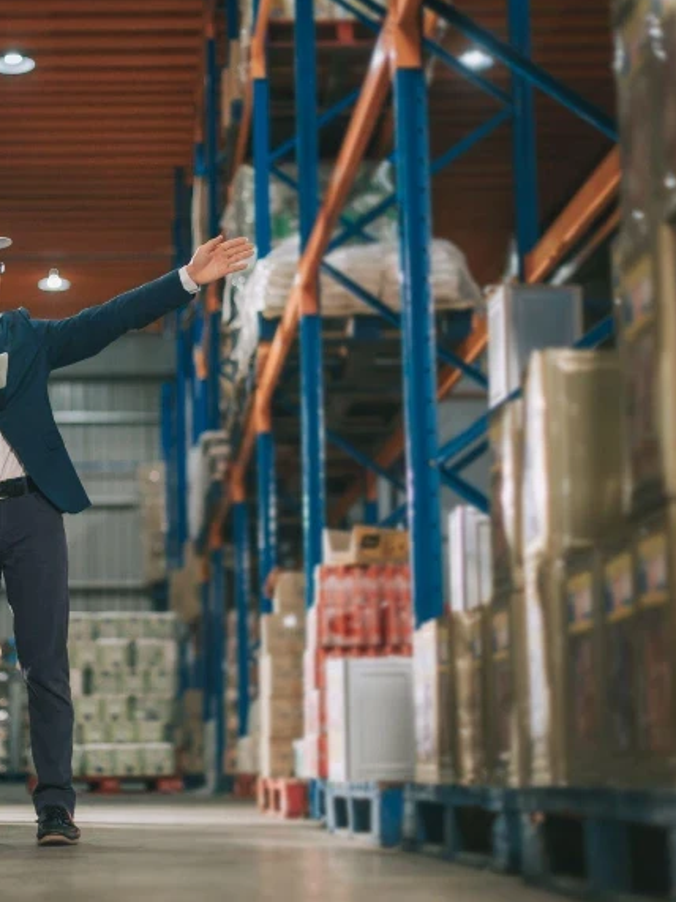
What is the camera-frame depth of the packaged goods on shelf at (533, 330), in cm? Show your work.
Edge pixels: (499, 284), (499, 404)
Actual size across the line of sight ≈ 33.9 cm
Size in pixels = 404 − 284 = 120 px
Focal length ≈ 1620 px
Depth = focal length × actual size ÷ size in pixels = 1620 × 33.9 ÷ 120 = 457.6 cm
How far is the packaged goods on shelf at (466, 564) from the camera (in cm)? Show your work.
Edge pixels: (469, 504), (468, 609)
Actual size across the line of sight ≈ 33.0 cm
Size in pixels = √((469 − 468)² + (609 − 504)²) = 105 px
Depth = focal length × actual size ÷ size in pixels = 1620 × 33.0 ÷ 105 = 509.1 cm
